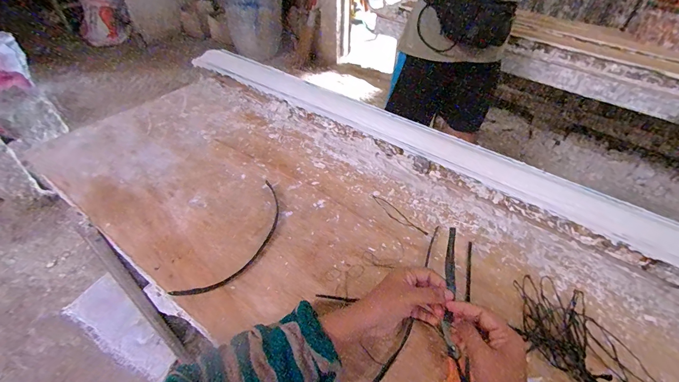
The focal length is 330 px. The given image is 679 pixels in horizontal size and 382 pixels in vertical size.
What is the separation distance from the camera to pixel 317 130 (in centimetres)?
79.1

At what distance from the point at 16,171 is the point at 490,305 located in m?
2.081

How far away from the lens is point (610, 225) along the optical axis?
0.531 meters

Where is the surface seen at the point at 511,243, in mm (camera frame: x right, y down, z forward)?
(297, 91, 566)

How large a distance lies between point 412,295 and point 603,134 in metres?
2.148

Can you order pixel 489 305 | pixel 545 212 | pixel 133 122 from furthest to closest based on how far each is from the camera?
pixel 133 122, pixel 545 212, pixel 489 305

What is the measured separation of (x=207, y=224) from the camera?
0.578 meters

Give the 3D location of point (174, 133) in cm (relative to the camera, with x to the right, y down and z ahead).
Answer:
(-38.6, -13.4, 76.5)

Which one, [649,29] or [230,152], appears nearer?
[230,152]

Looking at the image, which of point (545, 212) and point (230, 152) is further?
point (230, 152)

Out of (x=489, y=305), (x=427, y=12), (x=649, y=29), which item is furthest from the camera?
(x=649, y=29)

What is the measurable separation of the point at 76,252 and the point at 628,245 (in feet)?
6.408

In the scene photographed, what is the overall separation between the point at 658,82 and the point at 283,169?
1.236 metres

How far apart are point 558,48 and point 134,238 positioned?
141.3 cm

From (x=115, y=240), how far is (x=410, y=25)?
1007 mm

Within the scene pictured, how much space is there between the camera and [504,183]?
1.929 ft

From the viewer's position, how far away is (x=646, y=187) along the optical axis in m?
1.901

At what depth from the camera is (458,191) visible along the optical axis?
64.7cm

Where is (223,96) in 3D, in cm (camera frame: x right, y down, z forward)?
(-31.6, -25.7, 89.3)

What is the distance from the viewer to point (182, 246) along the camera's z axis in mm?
538

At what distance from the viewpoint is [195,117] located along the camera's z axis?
2.695 feet

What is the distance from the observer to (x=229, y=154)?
28.28 inches

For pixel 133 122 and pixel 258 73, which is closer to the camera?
pixel 133 122
